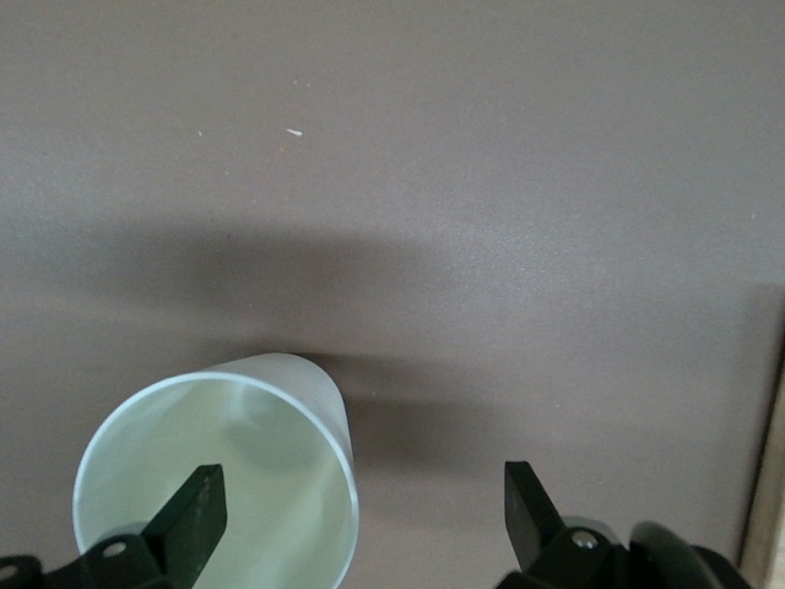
left or right from the gripper to the white cup = left
fingers-to-white cup vertical offset, gripper frame = up: 0.3 cm
the white cup approach depth from fingertips = 4.1 cm
